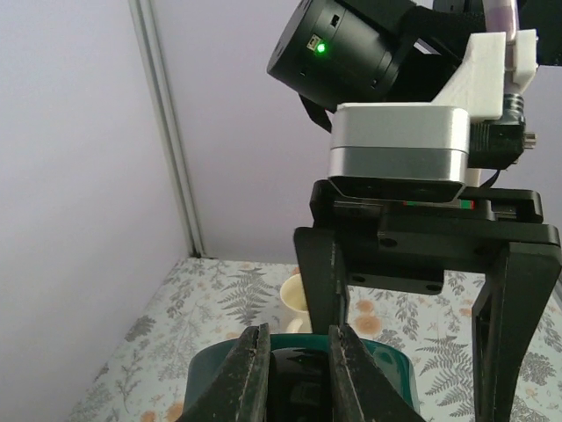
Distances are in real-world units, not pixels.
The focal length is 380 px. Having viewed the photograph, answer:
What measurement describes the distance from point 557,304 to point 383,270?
0.59m

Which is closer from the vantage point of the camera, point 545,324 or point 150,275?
point 545,324

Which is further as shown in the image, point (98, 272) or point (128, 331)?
point (128, 331)

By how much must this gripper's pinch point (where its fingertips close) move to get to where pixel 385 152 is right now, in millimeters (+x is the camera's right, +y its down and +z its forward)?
(27, -52, 19)

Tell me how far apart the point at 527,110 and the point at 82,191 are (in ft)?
2.29

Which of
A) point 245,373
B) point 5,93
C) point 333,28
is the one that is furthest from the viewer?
point 5,93

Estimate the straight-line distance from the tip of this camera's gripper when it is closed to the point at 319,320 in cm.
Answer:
6.9

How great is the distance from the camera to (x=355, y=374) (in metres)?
0.07

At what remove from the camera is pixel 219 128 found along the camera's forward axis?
725 mm

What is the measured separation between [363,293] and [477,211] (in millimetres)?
545

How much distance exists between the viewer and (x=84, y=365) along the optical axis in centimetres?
54.9

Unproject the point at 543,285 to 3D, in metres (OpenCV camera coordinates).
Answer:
(0.097, 0.027, 0.137)

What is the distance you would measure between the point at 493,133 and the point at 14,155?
0.48m

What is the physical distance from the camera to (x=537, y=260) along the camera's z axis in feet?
0.46

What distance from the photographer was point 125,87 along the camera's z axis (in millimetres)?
611

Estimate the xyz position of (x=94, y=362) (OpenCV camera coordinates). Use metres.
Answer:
(-0.279, 0.226, 0.570)

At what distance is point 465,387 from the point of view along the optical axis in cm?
50.1

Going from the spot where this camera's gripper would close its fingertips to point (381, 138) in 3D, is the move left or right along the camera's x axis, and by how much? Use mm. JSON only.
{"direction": "right", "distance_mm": 26}

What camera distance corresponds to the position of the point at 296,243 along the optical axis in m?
0.17

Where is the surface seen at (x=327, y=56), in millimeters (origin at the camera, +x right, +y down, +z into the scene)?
(23, -75, 184)

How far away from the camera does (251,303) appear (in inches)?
26.78

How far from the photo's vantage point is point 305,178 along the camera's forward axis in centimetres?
74.3

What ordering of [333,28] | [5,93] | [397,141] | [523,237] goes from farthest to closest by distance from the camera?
[5,93] → [333,28] → [523,237] → [397,141]

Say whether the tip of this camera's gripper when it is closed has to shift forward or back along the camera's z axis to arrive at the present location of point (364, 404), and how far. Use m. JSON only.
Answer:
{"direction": "back", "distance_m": 0.039}

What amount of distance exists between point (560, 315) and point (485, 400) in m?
0.60

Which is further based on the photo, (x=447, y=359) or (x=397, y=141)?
(x=447, y=359)

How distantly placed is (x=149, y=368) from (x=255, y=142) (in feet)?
1.39
